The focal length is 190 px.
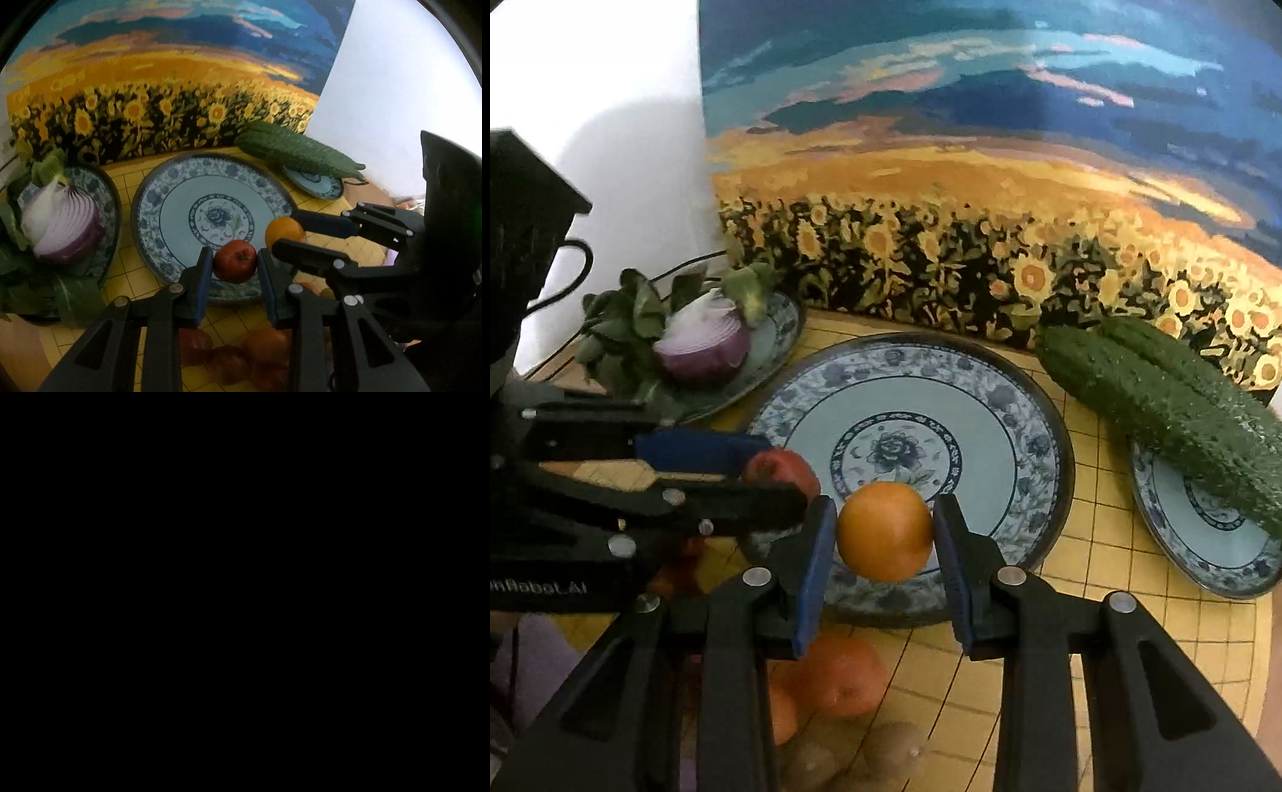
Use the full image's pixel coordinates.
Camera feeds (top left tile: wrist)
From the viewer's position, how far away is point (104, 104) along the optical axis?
13.9 centimetres

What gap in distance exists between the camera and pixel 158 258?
13.6 centimetres

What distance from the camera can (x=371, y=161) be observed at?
1.257 feet

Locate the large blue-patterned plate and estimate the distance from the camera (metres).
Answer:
(169,211), 0.172 metres

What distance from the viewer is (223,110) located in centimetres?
23.1

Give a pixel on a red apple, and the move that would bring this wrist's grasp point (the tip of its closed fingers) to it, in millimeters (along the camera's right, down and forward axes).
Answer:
(236, 261), offset (2, 0, -21)

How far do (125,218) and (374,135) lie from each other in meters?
0.521

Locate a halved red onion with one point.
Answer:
(65, 223)

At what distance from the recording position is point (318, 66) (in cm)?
23.3

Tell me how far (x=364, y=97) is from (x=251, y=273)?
0.433m

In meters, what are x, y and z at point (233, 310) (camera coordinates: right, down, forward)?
(0.000, 0.089, 0.139)

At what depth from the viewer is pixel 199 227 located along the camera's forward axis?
0.173 m

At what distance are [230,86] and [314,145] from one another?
167mm

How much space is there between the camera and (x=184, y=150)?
0.247 meters

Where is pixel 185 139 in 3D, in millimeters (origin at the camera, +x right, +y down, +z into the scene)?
(-65, -90, 235)

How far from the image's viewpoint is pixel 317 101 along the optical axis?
0.998 ft

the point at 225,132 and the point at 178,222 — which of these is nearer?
the point at 178,222

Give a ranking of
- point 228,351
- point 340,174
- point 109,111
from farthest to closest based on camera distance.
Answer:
point 340,174 → point 109,111 → point 228,351

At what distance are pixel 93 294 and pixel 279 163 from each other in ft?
0.826

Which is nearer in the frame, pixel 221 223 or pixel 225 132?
pixel 221 223
